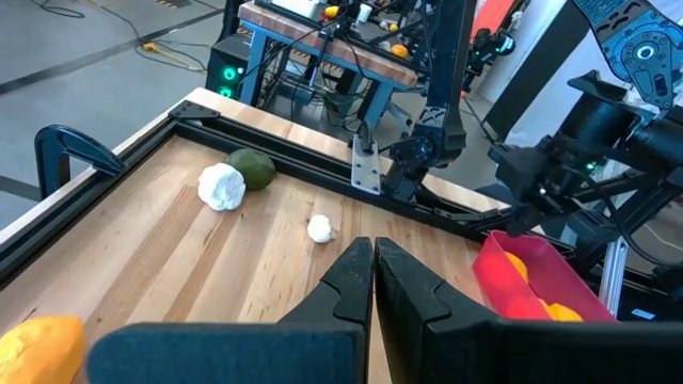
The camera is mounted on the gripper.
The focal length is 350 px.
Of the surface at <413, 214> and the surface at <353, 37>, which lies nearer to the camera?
That's the surface at <413, 214>.
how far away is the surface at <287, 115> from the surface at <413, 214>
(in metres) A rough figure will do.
Approximately 1.9m.
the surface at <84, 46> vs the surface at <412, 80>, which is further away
It would be the surface at <84, 46>.
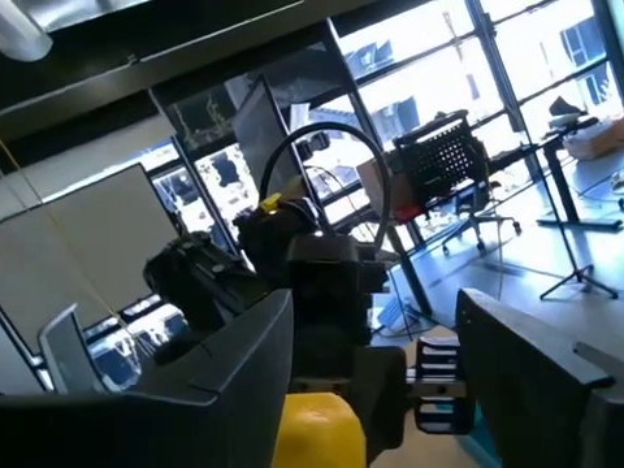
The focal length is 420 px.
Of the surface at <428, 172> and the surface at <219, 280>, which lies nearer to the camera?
That's the surface at <219, 280>.
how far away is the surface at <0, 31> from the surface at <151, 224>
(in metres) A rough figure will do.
Approximately 1.4m.
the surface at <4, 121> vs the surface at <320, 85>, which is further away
It would be the surface at <320, 85>.
